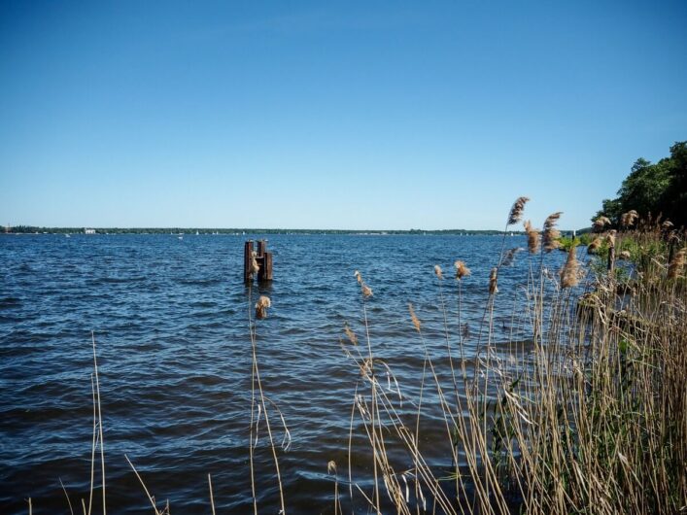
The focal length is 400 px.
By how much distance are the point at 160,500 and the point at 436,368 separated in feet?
17.0

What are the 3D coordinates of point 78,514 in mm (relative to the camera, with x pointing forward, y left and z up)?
(3746, 2507, -2429)

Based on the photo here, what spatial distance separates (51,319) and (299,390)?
955cm

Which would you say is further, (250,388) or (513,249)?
(250,388)

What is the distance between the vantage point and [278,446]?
16.1 ft

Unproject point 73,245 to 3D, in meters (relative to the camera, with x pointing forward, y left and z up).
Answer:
(71.81, 48.94, 2.20)

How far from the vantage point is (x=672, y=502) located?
253 centimetres

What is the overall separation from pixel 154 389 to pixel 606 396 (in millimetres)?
6517

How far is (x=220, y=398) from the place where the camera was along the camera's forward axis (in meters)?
6.40

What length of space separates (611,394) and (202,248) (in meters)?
73.2

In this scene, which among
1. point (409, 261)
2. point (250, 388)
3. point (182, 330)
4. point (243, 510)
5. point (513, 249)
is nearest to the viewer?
point (513, 249)

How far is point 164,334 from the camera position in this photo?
10.5m

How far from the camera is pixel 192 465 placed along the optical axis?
14.8 feet

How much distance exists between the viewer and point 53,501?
12.7ft

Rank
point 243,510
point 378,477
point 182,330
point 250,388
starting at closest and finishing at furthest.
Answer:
point 243,510 → point 378,477 → point 250,388 → point 182,330

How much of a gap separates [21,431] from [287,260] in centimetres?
3692

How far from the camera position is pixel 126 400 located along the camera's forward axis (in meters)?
6.27

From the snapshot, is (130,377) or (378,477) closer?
(378,477)

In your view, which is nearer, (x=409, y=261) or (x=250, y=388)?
(x=250, y=388)

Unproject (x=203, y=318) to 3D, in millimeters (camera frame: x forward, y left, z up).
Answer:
(12852, 4537, -1969)

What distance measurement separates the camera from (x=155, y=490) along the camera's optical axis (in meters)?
4.08

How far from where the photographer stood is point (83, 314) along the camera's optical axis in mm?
12734

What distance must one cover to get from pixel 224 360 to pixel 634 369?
7.15m
